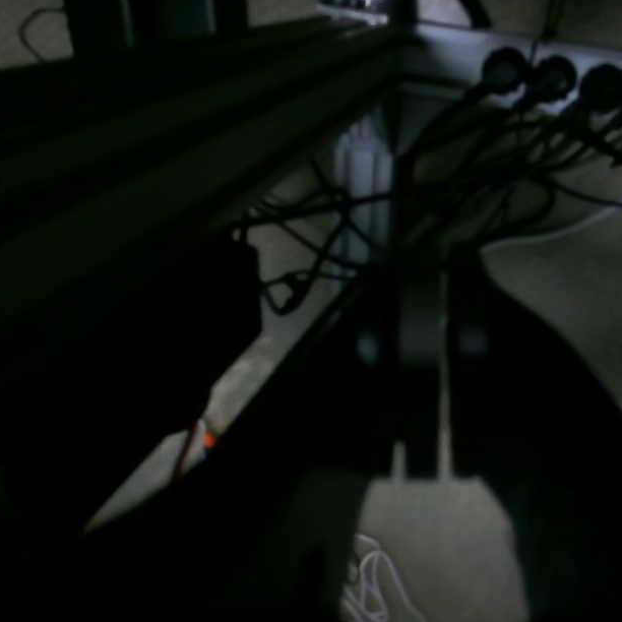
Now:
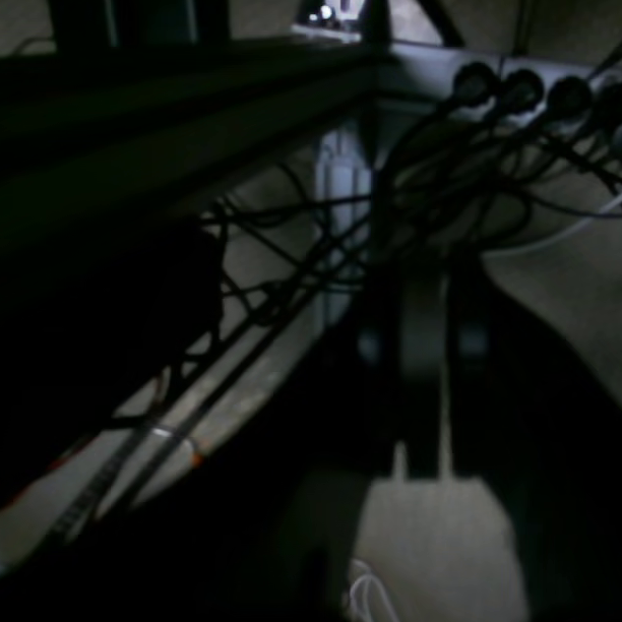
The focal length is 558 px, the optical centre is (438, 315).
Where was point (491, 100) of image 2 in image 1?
[521, 87]
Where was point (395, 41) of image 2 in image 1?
[422, 21]
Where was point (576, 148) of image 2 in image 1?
[608, 139]
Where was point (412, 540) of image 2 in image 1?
[422, 519]
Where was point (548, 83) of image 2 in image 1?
[581, 71]
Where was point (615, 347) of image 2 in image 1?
out of view
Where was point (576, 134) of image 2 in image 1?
[608, 124]
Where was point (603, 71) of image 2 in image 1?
out of view
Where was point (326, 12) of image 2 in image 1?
out of view
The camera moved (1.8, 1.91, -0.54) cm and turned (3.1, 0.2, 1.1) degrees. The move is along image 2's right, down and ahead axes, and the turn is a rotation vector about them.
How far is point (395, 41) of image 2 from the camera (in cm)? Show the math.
Match in image 1: (422, 21)
Lens distortion: small
Without the rotation = (422, 21) rotated by (-3.1, -0.2, -1.1) degrees = (415, 59)
Shift in x = 415 - 395 = 20 px
Pixels from centre = 415 - 438 = -23 px
Depth = (focal length * move right - pixels from centre * move ahead) / shift = (558 * 1.8 - (-23) * (-0.54)) / 20 = (1004.4 - 12.42) / 20 = 991.98 / 20 = 49.6 cm
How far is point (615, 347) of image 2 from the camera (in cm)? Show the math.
Match in image 1: out of view, so can't triangulate
Estimated depth ≈ 67.6 cm
